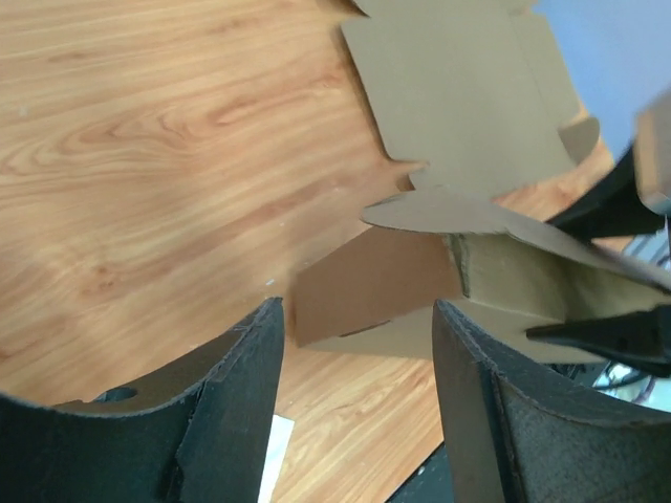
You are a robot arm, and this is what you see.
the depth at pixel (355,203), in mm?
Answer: 446 mm
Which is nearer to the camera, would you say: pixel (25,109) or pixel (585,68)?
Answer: pixel (25,109)
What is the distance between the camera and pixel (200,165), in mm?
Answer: 389 mm
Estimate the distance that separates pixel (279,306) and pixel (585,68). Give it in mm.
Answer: 771 mm
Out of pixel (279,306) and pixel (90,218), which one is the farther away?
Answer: pixel (90,218)
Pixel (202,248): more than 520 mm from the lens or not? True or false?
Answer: false
